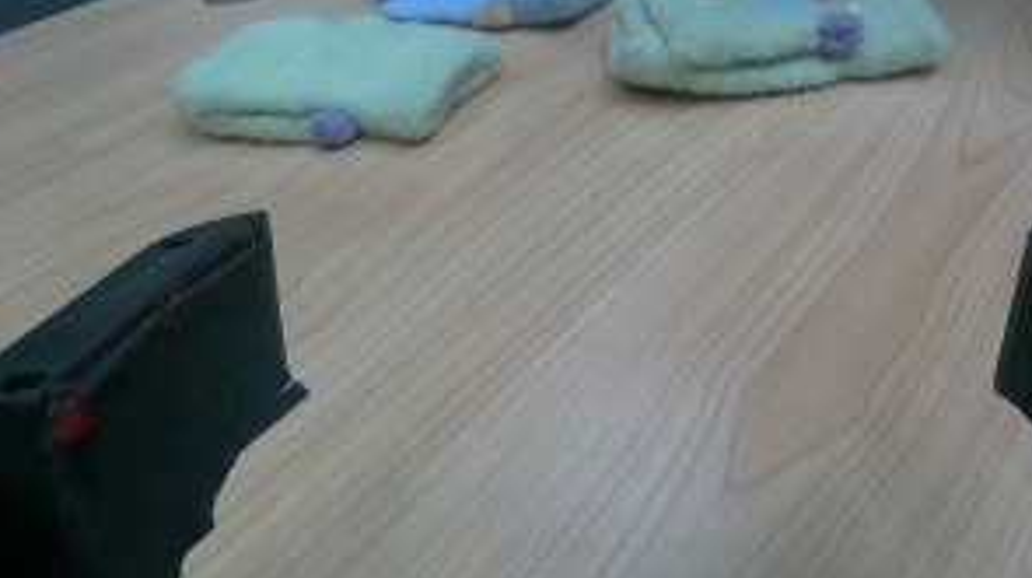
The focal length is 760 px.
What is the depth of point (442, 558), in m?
0.140
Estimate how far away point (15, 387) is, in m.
0.061
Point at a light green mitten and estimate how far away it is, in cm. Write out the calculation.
Location: (309, 78)
Edges: (176, 80), (488, 80)
Apparent span = 488 − 176 = 312 px
True span ≈ 11.4 cm
Depth = focal length × true span / apparent span = 760 × 11.4 / 312 = 27.8 cm
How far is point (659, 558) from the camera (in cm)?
13.5
